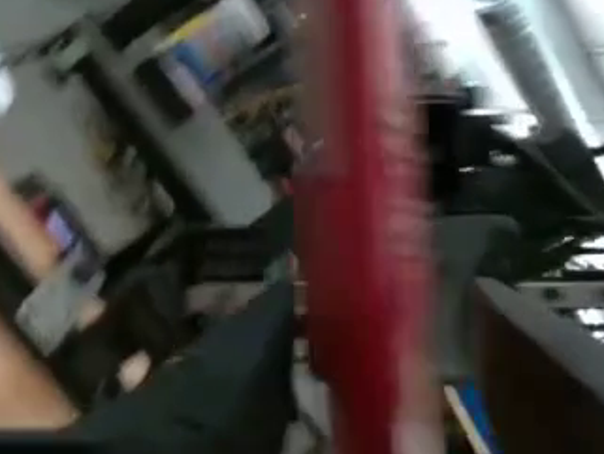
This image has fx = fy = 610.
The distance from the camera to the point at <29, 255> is 0.67 m.
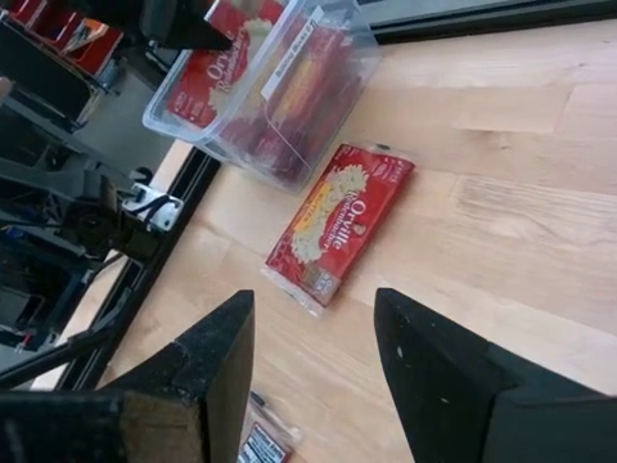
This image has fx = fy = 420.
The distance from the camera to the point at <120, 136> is 3.22 m.
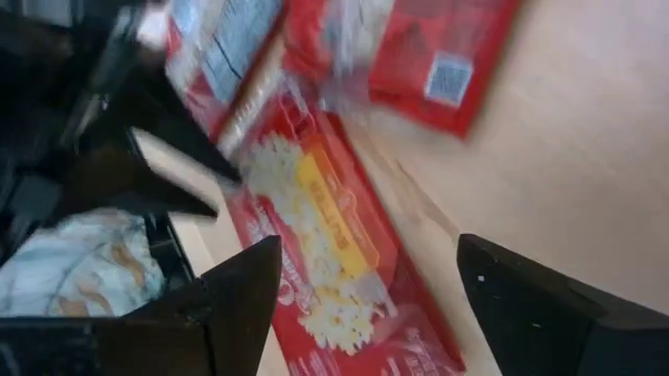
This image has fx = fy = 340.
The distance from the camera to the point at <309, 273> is 0.18 m.
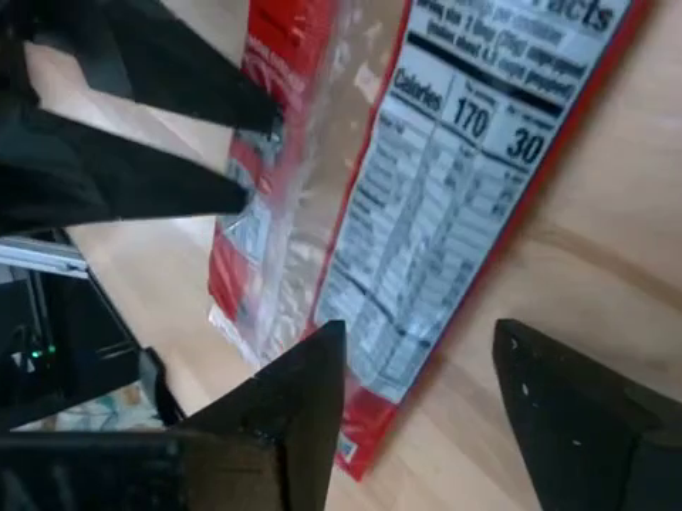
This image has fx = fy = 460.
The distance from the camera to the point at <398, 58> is 0.10 m.
